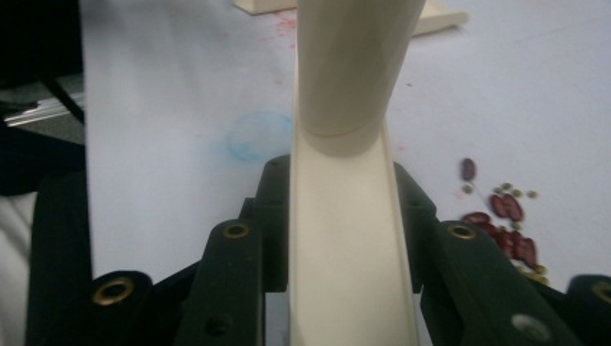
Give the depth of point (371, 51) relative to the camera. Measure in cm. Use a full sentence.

The z-distance from the camera to point (371, 51) is 6.7cm.

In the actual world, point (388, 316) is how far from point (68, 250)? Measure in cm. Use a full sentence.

From point (388, 316) to point (68, 250) it is 21.4cm.

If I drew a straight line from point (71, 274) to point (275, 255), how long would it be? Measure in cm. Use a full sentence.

The distance from point (71, 274) to point (275, 255) is 17.6cm.

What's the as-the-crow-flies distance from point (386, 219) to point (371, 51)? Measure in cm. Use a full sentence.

As the crow flies, point (386, 219) to point (371, 51) is 4.1cm.

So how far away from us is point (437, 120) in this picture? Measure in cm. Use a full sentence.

The distance from the camera to point (437, 120) is 21.4cm.

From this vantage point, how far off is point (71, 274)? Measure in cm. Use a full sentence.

In this image, the depth of point (71, 274) is roughly 18.6cm.

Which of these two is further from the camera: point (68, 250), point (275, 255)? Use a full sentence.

Checking point (68, 250) against point (275, 255), the farther from the camera turns out to be point (68, 250).

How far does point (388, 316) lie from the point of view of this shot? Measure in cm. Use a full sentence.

Point (388, 316) has a depth from the camera of 6.7cm.

